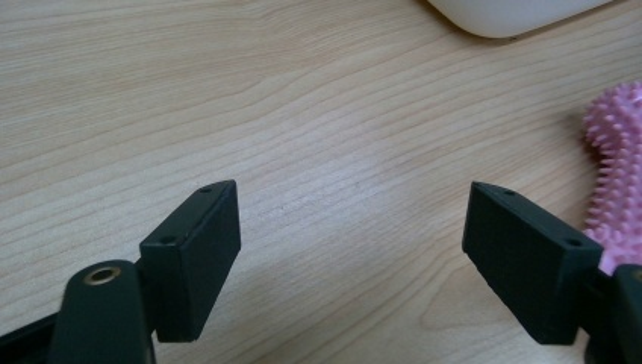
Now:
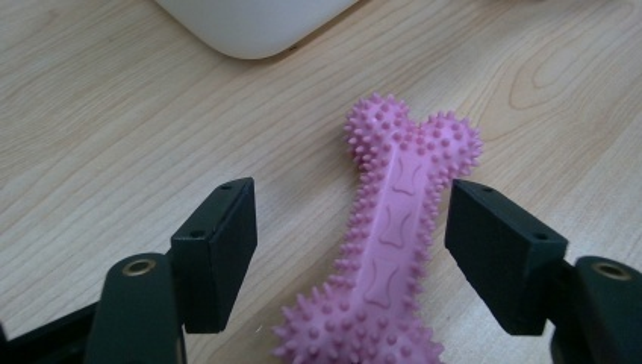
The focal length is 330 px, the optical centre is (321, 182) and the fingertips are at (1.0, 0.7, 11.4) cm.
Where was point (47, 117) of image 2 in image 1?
[296, 38]
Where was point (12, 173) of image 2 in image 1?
[267, 73]
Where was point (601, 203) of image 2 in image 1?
out of view
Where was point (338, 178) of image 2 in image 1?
[564, 154]
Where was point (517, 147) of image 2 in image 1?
out of view
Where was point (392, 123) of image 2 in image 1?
out of view
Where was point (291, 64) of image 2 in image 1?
[512, 51]
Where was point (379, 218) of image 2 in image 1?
out of view
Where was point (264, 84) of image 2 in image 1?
[488, 60]
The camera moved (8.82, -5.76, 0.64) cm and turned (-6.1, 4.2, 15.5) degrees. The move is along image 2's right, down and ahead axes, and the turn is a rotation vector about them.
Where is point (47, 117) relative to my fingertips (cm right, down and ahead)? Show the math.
In image 1: (296, 38)
Lens distortion: small
Corrected for the turn = (296, 38) rotated by (6.1, -4.2, -15.5) degrees = (225, 9)
Parallax in x = 225 - 47 = 178 px
Pixels from centre = 225 - 321 = -96 px
Depth = (focal length × move right - pixels from centre × move ahead) / parallax = (330 × 8.82 - (-96) × 0.64) / 178 = (2910.6 - (-61.44)) / 178 = 2972.04 / 178 = 16.7 cm
Right of the camera = (x - centre x) × depth / focal length = (47 - 321) × 16.7 / 330 = -13.9 cm
Down from the camera = (y - centre y) × depth / focal length = (117 - 182) × 16.7 / 330 = -3.3 cm
Offset = (right, down, depth) - fingertips = (-13.9, -3.3, 16.7) - (1.0, 0.7, 11.4) = (-14.9, -4.0, 5.3) cm
Between the fingers? no
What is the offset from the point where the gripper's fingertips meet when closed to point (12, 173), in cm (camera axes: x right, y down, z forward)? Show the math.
In image 1: (267, 73)
Lens distortion: small
Corrected for the turn = (267, 73) rotated by (6.1, -4.2, -15.5) degrees = (206, 54)
Parallax in x = 206 - 12 = 194 px
Pixels from centre = 206 - 321 = -115 px
Depth = (focal length × move right - pixels from centre × move ahead) / parallax = (330 × 8.82 - (-115) × 0.64) / 194 = (2910.6 - (-73.6)) / 194 = 2984.2 / 194 = 15.4 cm
Right of the camera ≈ -14.6 cm
Down from the camera ≈ -0.4 cm
Offset = (right, down, depth) - fingertips = (-14.6, -0.4, 15.4) - (1.0, 0.7, 11.4) = (-15.6, -1.1, 4.0) cm
Between the fingers? no
